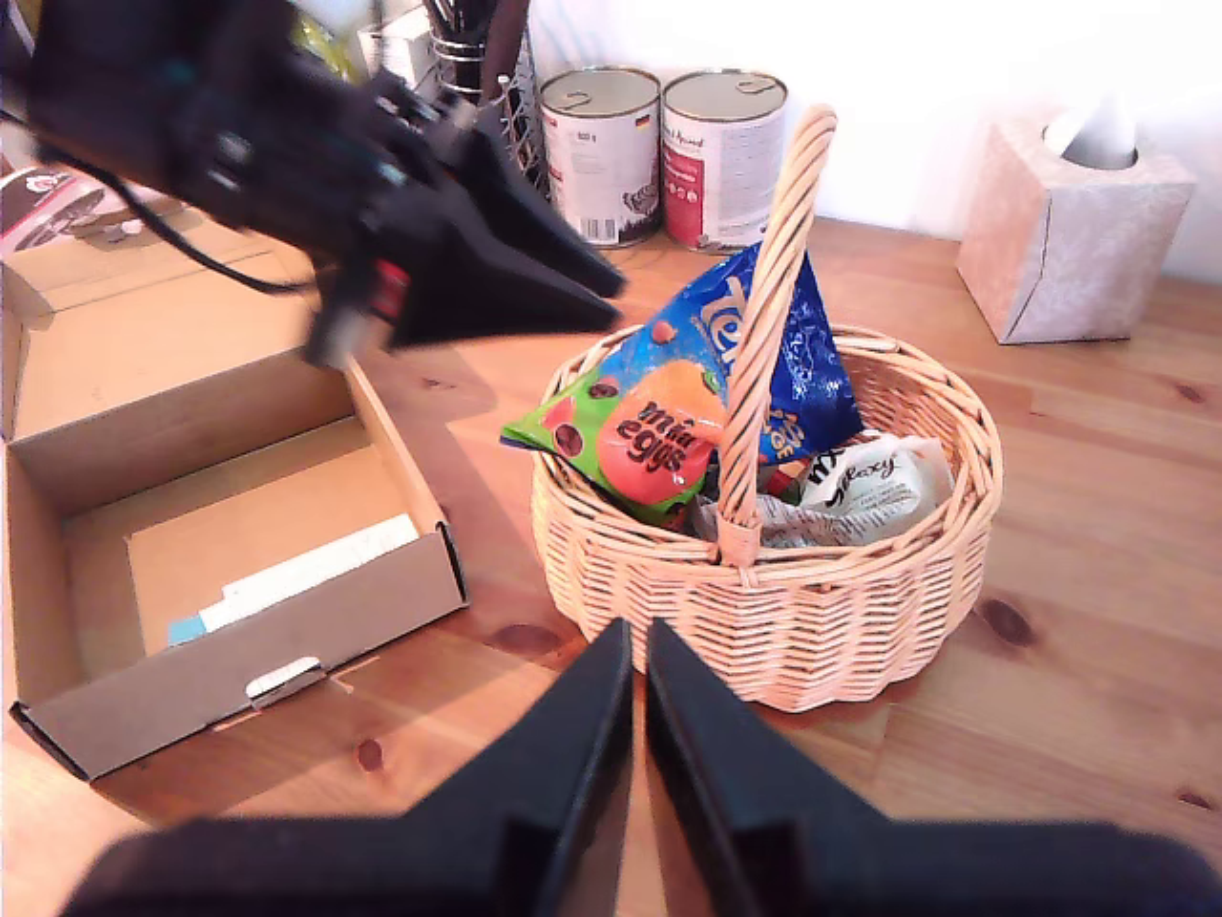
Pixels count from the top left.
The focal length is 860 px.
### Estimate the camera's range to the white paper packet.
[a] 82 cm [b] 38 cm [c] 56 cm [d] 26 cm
b

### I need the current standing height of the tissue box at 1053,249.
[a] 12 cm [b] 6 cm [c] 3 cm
a

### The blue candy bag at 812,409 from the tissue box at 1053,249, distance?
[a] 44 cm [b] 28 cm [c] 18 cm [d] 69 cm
b

